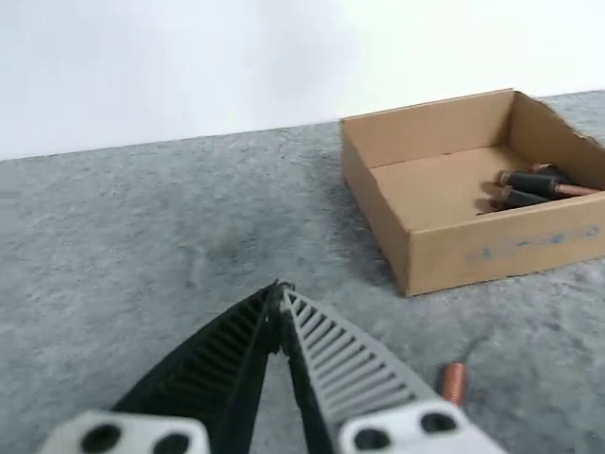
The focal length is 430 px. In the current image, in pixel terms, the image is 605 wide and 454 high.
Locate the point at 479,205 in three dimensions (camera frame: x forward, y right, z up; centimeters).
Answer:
(31.5, 13.0, 1.6)

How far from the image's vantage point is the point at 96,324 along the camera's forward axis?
266 mm

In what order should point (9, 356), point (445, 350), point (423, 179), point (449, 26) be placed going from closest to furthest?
1. point (445, 350)
2. point (9, 356)
3. point (423, 179)
4. point (449, 26)

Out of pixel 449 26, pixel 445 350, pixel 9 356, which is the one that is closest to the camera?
pixel 445 350

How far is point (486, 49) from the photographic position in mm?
410

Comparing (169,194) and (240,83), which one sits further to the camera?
(240,83)

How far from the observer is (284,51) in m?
0.405

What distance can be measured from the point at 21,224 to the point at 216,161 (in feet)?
0.568

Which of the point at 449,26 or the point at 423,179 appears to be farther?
the point at 449,26

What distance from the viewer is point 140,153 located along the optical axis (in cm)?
43.6

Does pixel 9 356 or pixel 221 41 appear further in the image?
pixel 221 41

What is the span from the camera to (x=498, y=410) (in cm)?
20.0

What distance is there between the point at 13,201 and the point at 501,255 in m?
0.409

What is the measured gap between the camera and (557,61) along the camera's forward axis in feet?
1.376

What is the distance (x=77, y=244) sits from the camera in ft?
1.088

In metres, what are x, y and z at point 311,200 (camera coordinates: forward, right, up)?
(0.344, 0.007, 0.022)

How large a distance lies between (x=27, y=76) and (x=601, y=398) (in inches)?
20.16

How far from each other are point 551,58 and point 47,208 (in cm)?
49.2

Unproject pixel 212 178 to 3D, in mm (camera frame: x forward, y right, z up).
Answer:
(386, -82, 45)

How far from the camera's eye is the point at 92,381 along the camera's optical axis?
0.770 ft

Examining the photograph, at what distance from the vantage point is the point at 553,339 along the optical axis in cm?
22.5

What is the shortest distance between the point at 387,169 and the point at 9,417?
30.5 centimetres

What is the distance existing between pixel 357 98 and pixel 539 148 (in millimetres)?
179
